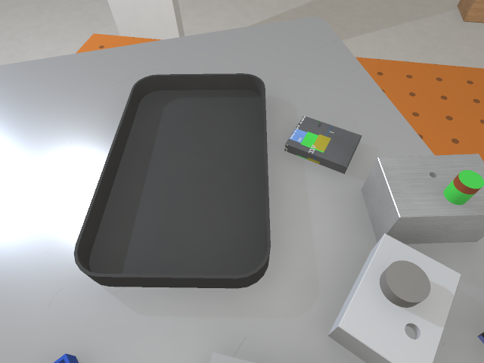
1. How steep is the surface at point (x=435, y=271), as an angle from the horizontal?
0°
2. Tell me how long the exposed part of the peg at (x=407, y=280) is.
1.1 cm
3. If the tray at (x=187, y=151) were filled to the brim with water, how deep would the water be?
1.9 cm
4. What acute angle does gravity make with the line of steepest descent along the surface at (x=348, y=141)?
90°
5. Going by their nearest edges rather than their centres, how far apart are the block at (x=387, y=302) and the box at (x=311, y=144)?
7.0 cm
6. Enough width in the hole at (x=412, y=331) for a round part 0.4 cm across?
yes
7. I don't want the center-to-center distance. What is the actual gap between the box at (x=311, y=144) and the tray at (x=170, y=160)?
1.7 cm
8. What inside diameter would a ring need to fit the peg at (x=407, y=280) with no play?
2.4 cm
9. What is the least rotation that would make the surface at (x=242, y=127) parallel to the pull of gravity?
90°
